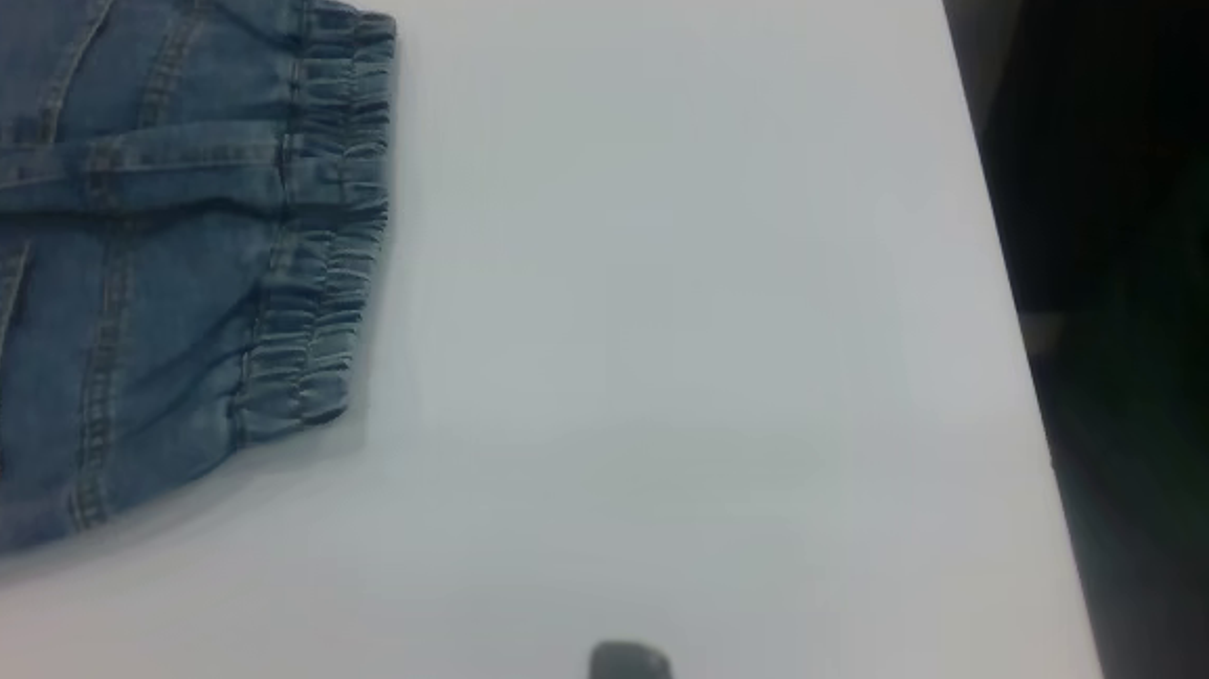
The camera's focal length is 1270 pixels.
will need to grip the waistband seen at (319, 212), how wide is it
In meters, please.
0.039 meters or so.
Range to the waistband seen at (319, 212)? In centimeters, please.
Estimated at 51.3 centimeters.
